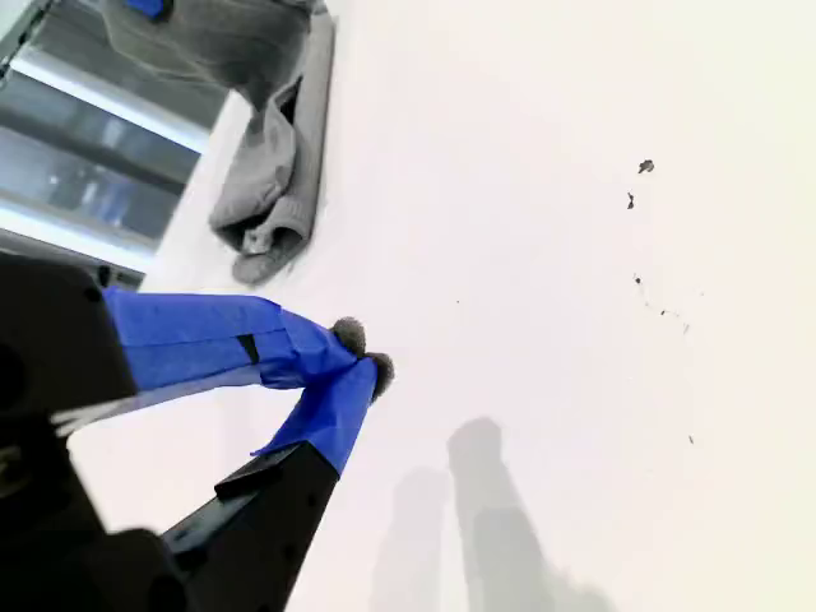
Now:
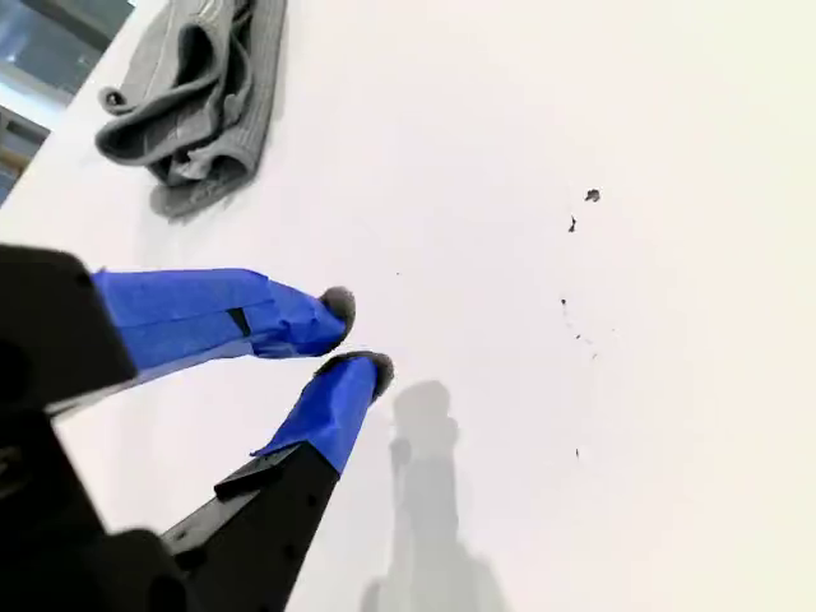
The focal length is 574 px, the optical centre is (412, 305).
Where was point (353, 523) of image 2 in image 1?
[449, 574]
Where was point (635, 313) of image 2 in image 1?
[720, 269]
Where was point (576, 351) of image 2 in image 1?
[661, 327]
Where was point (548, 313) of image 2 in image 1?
[619, 296]
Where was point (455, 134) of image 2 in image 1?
[495, 155]
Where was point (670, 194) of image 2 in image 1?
[730, 139]
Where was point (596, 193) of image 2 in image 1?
[649, 163]
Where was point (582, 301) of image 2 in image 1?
[656, 274]
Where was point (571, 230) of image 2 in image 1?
[630, 206]
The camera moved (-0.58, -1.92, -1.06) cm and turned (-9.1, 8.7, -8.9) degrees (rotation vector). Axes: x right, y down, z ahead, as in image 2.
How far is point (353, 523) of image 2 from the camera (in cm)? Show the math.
Match in image 1: (449, 574)
Lens distortion: small
Corrected for the turn = (449, 574) rotated by (9.1, -8.7, 8.9) degrees = (329, 467)
Shift in y = 467 − 523 = -56 px
Pixels from centre = 467 − 305 = 162 px
Depth = (focal length × move down − pixels from centre × move ahead) / shift = (574 × (-1.92) − 162 × (-1.06)) / (-56) = (-1102.08 − (-171.72)) / (-56) = -930.36 / (-56) = 16.6 cm
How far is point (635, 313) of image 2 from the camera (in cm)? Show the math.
Match in image 1: (720, 269)
Lens distortion: small
Corrected for the turn = (720, 269) rotated by (9.1, -8.7, 8.9) degrees = (628, 221)
Shift in y = 221 − 313 = -92 px
Pixels from centre = 221 − 305 = -84 px
Depth = (focal length × move down − pixels from centre × move ahead) / shift = (574 × (-1.92) − (-84) × (-1.06)) / (-92) = (-1102.08 − 89.04) / (-92) = -1191.12 / (-92) = 12.9 cm
